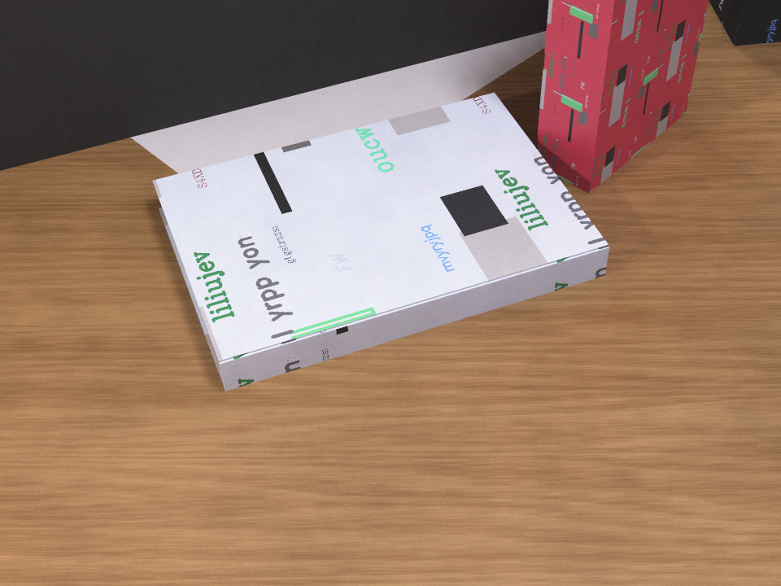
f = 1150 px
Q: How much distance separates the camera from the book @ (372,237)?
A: 55.6 centimetres.
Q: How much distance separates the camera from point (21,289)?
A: 56.6 centimetres.
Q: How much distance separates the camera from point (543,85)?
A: 58.2 centimetres.
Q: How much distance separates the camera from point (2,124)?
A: 60.9 centimetres.
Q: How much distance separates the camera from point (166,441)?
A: 50.0 centimetres.
